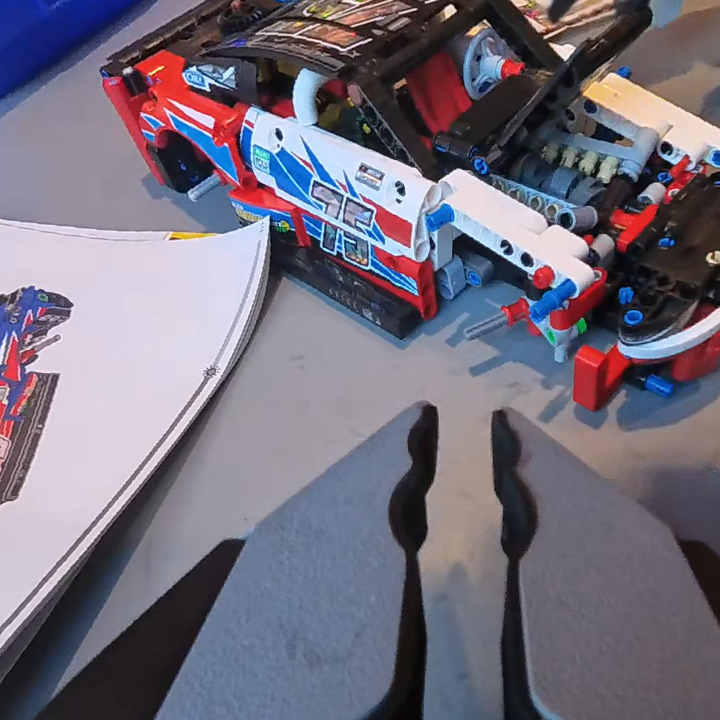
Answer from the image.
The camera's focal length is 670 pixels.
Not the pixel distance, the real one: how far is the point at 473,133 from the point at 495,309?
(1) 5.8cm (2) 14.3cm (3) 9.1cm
(1)

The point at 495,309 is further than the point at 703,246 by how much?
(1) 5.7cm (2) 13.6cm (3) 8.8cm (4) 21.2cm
(1)

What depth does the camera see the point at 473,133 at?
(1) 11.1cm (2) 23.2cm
(2)

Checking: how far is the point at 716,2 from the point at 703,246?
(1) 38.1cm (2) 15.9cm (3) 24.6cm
(3)

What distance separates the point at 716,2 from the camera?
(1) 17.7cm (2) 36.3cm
(2)

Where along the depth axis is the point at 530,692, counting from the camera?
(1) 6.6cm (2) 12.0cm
(1)

